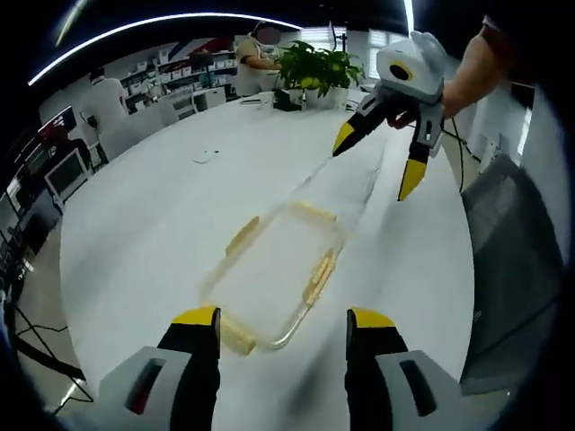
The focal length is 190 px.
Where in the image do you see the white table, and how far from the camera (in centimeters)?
[143, 224], 26.6 centimeters

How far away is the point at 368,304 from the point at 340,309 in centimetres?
3.3

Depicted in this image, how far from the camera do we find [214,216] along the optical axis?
0.271 metres

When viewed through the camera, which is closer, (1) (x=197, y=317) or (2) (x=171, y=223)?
(1) (x=197, y=317)

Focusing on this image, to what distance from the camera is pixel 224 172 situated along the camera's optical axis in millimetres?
357

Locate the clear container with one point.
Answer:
[275,278]

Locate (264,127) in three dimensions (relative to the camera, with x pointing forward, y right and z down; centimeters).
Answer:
(53.6, -6.2, -29.4)

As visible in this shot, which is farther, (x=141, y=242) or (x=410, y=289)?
(x=141, y=242)

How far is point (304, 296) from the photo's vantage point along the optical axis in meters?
0.163

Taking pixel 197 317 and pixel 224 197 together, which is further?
pixel 224 197

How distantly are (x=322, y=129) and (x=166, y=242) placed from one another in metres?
0.505

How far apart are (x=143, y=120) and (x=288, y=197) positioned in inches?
36.65

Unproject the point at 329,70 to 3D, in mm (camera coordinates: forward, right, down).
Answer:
(563, 178, -608)

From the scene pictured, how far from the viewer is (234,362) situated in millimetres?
139

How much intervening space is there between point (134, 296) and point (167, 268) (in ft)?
0.217

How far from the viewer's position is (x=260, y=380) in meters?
0.127

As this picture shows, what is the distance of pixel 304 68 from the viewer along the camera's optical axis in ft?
1.886

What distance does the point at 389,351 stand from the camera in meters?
0.060

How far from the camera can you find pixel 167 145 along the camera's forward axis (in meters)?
0.530
